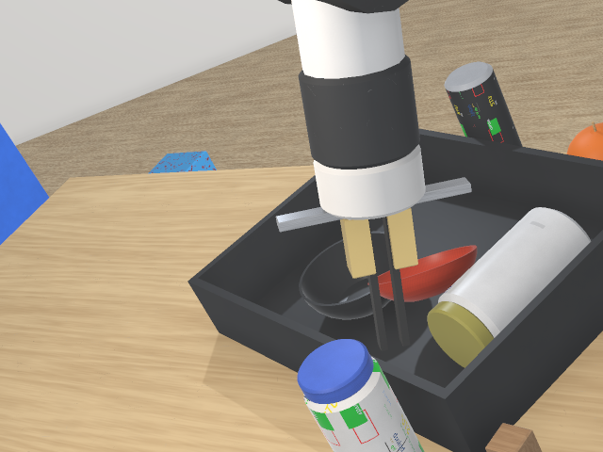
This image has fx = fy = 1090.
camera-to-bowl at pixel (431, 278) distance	0.95 m
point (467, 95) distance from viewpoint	1.12 m
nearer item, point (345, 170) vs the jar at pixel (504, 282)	Point (345, 170)
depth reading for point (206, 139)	3.85 m
